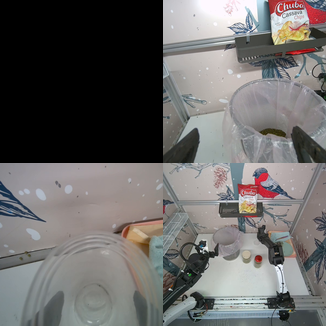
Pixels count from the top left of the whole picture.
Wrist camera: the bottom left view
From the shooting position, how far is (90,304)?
14.2 cm

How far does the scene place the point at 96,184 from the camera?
0.438ft

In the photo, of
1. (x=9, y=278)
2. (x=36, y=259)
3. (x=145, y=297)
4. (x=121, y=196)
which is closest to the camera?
(x=145, y=297)

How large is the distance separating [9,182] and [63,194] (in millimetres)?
61

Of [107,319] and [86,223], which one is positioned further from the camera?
[86,223]

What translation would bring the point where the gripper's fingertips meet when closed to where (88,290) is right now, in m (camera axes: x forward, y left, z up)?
(0.058, 0.005, -0.021)

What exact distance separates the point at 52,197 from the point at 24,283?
0.454 feet

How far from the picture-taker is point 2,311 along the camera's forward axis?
157 mm

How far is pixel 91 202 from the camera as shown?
156mm

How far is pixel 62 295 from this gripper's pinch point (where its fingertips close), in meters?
0.080

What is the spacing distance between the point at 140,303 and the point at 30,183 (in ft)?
0.569

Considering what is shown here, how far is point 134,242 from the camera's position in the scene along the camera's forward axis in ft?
0.544

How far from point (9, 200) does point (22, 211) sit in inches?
0.72

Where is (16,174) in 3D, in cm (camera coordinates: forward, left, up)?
(12.0, 7.3, 7.5)

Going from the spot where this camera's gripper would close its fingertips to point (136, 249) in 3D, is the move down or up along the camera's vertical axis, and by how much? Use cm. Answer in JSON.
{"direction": "up", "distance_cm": 4.2}

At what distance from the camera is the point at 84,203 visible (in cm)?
15.5

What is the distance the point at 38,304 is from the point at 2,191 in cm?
15.3

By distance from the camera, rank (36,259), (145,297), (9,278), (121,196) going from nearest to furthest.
(145,297)
(121,196)
(9,278)
(36,259)

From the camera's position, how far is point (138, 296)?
7.8 centimetres

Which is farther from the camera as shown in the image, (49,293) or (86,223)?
(86,223)

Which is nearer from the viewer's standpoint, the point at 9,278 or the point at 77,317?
the point at 77,317

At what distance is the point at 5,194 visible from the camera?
0.137m

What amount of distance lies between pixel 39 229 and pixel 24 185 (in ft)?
0.236

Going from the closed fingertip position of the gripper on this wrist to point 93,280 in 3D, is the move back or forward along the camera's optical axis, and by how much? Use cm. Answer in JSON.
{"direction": "forward", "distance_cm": 6.4}

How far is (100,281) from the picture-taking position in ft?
0.509

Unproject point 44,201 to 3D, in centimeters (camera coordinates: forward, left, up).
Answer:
(14.8, 5.3, 5.9)

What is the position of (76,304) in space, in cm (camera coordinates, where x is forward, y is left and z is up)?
(14.5, 0.7, -8.7)
